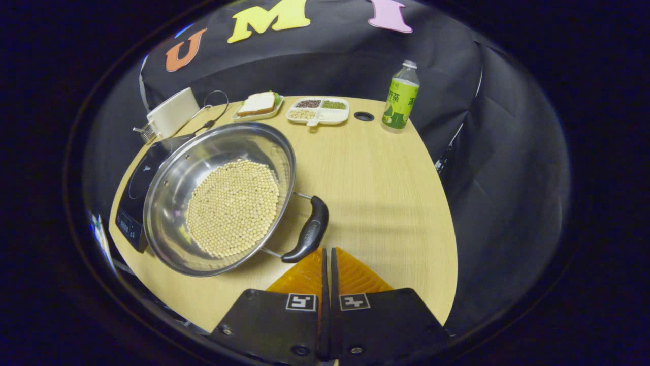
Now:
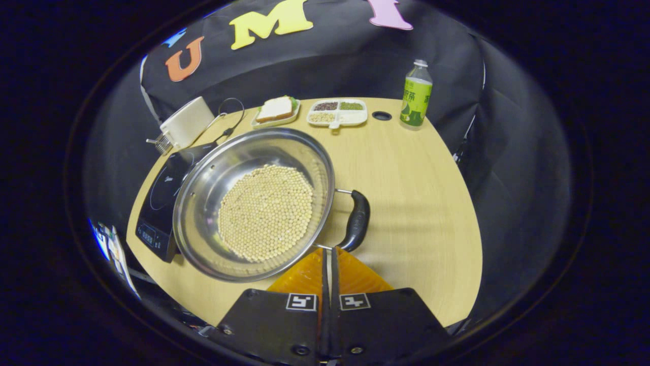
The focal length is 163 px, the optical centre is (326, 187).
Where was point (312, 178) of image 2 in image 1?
[279, 177]
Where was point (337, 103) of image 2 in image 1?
[320, 101]
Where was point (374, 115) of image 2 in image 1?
[356, 115]
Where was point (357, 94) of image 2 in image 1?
[342, 93]
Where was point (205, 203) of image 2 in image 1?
[174, 195]
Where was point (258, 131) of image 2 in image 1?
[230, 125]
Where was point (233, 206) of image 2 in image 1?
[203, 198]
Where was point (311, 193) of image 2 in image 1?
[278, 193]
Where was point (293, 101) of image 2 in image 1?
[277, 97]
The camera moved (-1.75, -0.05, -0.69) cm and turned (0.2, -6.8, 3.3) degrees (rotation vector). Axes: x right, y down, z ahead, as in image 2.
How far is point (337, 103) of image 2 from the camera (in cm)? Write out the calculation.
Match in image 1: (320, 101)
Lens distortion: too large to triangulate
Estimated depth ≈ 43.9 cm
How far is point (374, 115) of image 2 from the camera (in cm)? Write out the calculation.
Match in image 1: (356, 115)
Lens distortion: too large to triangulate
Estimated depth ≈ 39.9 cm
